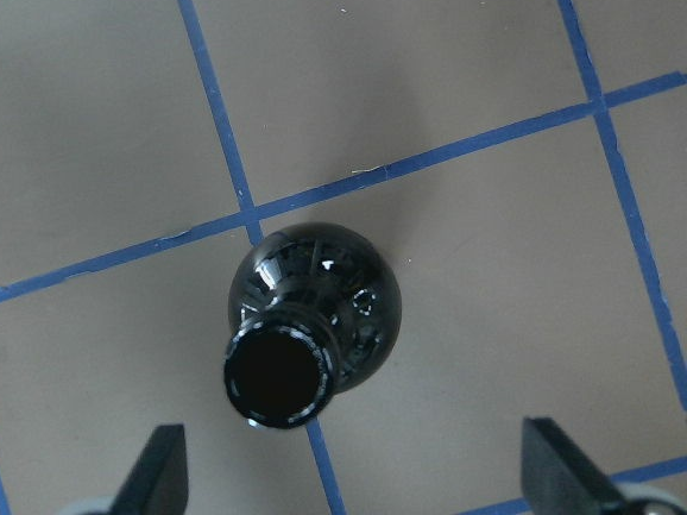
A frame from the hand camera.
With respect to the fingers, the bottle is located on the left.
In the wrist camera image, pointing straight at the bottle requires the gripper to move up.
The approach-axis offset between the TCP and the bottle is 1.6 inches.
